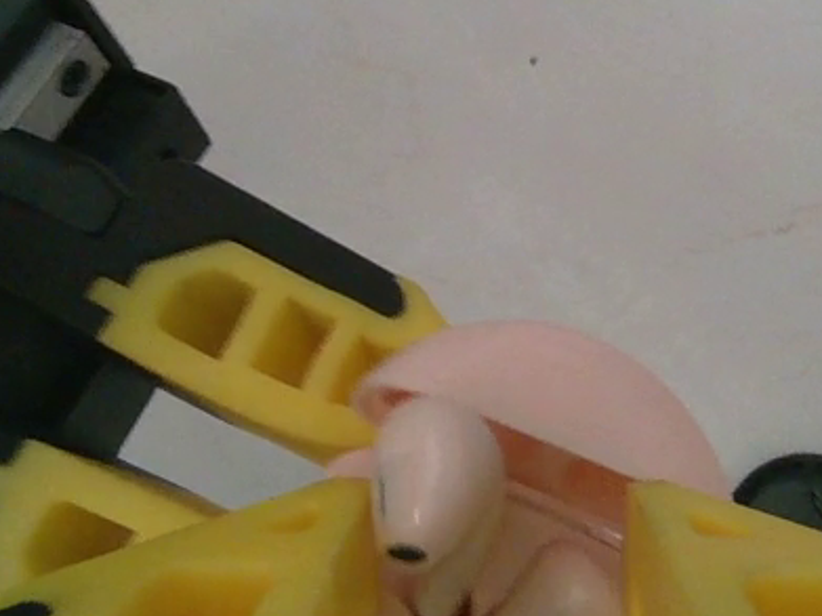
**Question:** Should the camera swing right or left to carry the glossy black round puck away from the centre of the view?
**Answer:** left

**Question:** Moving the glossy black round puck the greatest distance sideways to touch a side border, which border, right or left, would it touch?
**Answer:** left

